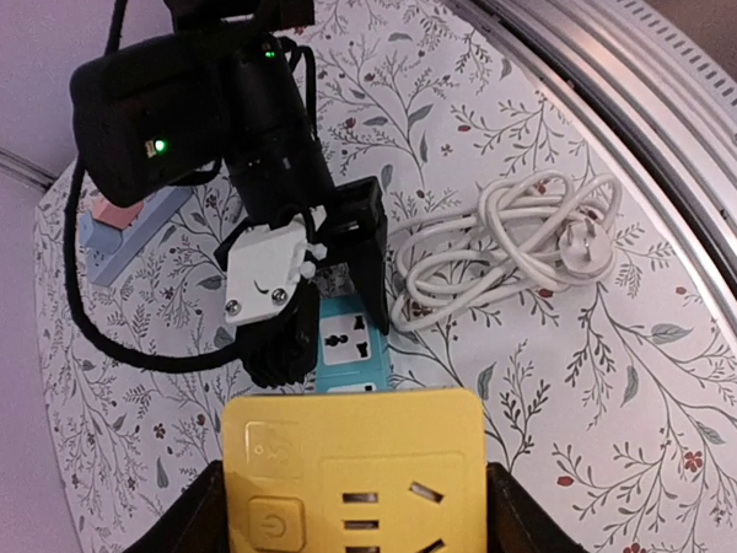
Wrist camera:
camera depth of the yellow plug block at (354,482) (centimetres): 8.2
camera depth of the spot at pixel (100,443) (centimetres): 39.3
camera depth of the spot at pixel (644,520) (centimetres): 21.2
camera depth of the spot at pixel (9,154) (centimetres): 54.0
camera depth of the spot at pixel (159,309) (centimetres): 40.3
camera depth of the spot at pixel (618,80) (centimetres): 29.3
